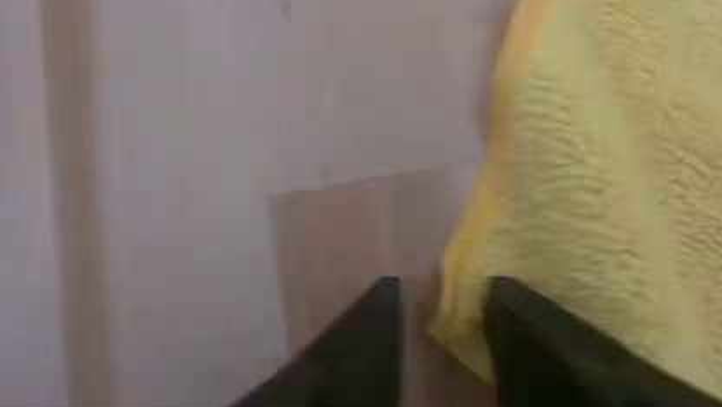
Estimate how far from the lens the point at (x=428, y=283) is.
98 mm

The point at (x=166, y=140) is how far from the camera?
108 mm

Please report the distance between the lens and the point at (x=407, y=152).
106 mm

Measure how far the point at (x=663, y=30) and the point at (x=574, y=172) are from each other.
34 mm

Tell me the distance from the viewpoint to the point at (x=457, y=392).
94 mm

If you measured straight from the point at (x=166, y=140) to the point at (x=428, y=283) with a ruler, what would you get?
55 mm

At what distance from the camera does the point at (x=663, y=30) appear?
103 mm

